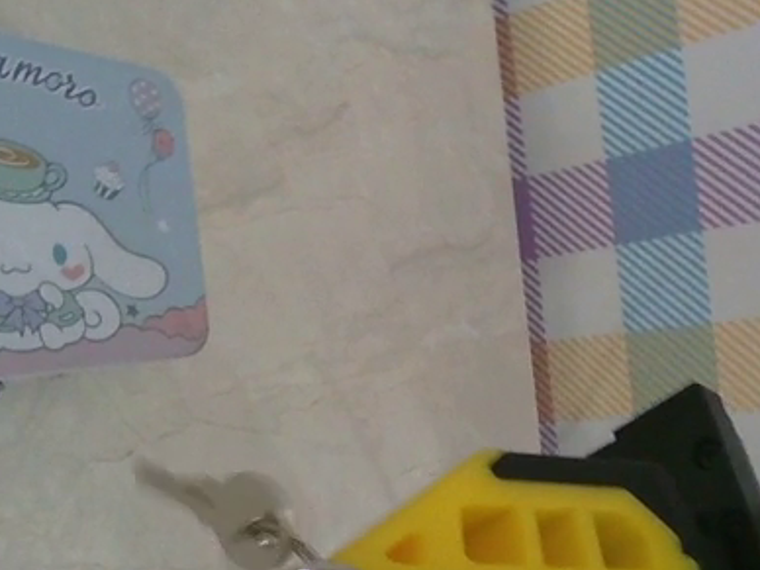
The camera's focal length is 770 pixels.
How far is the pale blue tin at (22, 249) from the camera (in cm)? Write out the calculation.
Actual size ≈ 12.8 cm
Opposite edges: (22, 40), (22, 375)
Size in pixels = 375 − 40 = 335 px
Depth = focal length × actual size / size in pixels = 770 × 12.8 / 335 = 29.4 cm
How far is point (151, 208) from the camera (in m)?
0.333
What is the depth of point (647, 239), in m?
0.759
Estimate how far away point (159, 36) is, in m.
0.434
